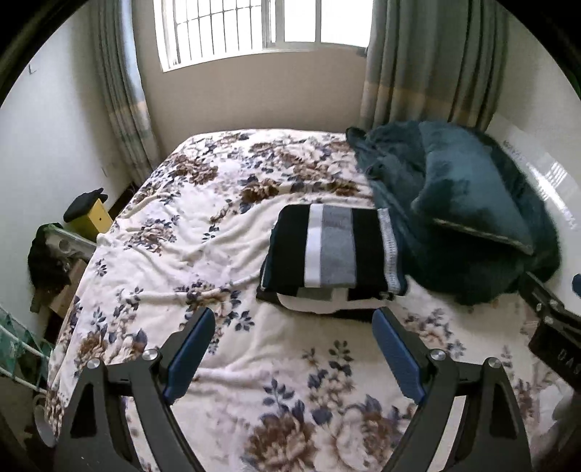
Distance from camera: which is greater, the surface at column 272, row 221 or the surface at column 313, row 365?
That's the surface at column 272, row 221.
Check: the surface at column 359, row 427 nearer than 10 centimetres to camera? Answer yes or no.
No.
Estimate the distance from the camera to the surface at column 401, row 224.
The depth is 59.7 centimetres.
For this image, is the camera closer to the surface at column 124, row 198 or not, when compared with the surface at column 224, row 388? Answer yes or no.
No.
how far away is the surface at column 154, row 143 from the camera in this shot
Roughly 135.2 centimetres.
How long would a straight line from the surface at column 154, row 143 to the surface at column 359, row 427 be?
That's roughly 196.6 centimetres.
